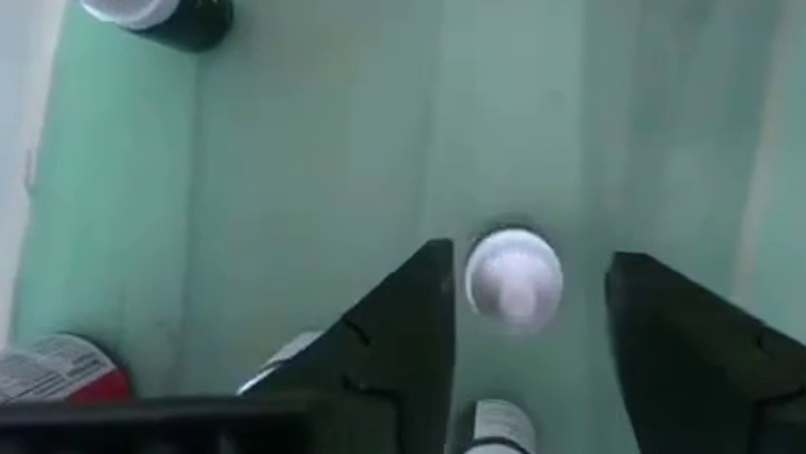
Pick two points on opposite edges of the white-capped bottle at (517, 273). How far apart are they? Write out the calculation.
Real size ≈ 1.6 cm
Endpoints: (491, 319), (539, 236)
Apparent size = √((539 - 491)² + (319 - 236)²) = 96 px
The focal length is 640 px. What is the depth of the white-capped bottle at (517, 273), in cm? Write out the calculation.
Distance from the camera = focal length × real size / apparent size = 640 × 1.6 / 96 = 10.7 cm
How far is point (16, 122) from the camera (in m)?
0.15
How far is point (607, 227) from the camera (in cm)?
14.2
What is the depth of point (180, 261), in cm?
14.5
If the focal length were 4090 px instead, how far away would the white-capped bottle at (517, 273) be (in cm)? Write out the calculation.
Distance from the camera = focal length × real size / apparent size = 4090 × 1.6 / 96 = 68.2 cm
